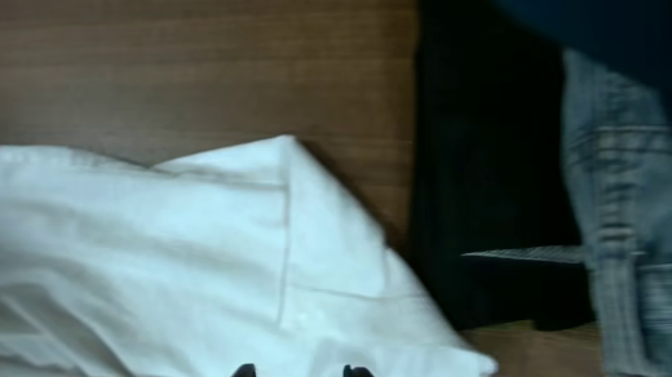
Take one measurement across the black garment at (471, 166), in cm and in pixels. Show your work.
Real size ≈ 6.2 cm
Endpoints: (415, 173), (559, 156)
Size in pixels = √((559 − 415)² + (173 − 156)²) = 145 px
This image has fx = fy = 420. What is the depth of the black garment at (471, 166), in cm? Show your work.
Depth = focal length × real size / size in pixels = 420 × 6.2 / 145 = 18.0 cm
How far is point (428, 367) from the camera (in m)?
0.220
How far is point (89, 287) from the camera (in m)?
0.267
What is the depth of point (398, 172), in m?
0.225
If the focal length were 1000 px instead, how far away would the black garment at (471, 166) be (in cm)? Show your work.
Depth = focal length × real size / size in pixels = 1000 × 6.2 / 145 = 42.8 cm
